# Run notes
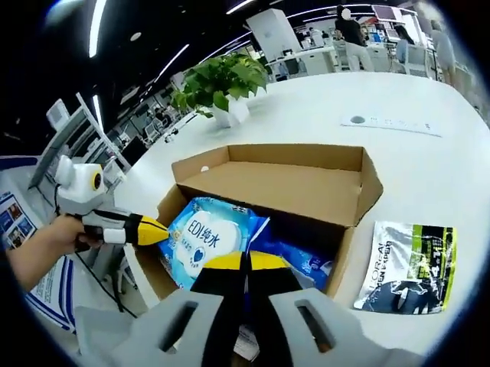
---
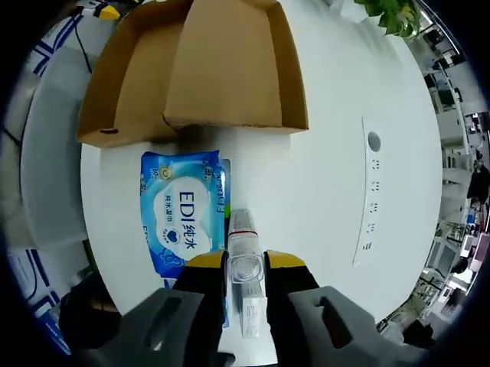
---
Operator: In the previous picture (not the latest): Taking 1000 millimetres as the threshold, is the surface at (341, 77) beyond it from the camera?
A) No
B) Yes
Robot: A)
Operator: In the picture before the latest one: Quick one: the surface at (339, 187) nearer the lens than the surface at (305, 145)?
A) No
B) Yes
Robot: B)
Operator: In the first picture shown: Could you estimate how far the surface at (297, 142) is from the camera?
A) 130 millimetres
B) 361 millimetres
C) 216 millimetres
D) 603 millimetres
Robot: B)
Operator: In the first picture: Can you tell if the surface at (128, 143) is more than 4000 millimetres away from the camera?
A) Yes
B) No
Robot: B)
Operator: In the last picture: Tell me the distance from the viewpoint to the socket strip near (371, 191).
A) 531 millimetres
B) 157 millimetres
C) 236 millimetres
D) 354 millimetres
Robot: C)
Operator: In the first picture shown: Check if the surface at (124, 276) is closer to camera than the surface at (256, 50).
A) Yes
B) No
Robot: A)
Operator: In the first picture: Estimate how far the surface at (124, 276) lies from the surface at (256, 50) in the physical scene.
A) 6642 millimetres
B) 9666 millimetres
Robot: A)
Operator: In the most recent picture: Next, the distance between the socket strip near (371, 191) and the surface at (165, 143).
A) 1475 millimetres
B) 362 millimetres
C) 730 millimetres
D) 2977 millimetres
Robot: B)
